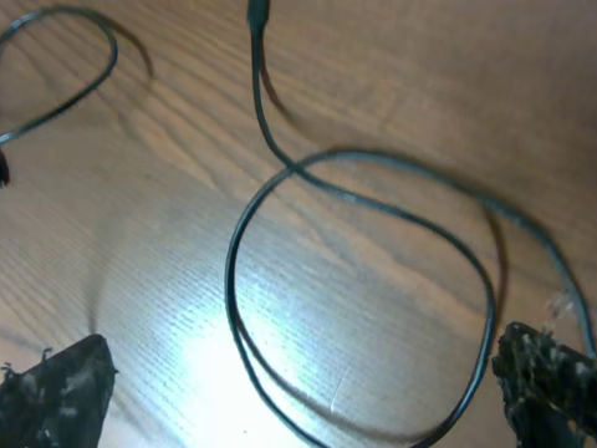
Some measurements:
The point at <260, 284> is at a depth of 26.6 cm.
Between the point at <71, 140> and the point at <425, 29>, the one that comes first in depth is the point at <425, 29>.
A straight line from the point at <453, 250> to the point at <427, 413> would be 9.7 cm long.
In the real scene, the point at <71, 140> and the point at <425, 29> are separated by 26.7 cm, point to point.
Measured in 3D, the distance from the point at <101, 71> to the point at <260, 284> is 20.3 cm.
Seen from the camera, the point at <427, 413> lies at a depth of 23.6 cm.
Of the point at <66, 146> and the point at <453, 250>, the one in front from the camera's view is the point at <453, 250>.
Measured from the camera, the point at <101, 71> is 30.3 cm away.
